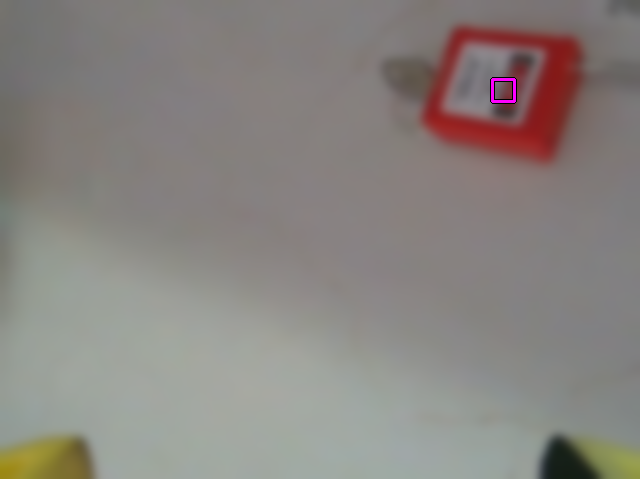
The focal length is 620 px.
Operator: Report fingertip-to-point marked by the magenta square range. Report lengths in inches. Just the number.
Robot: 6.3
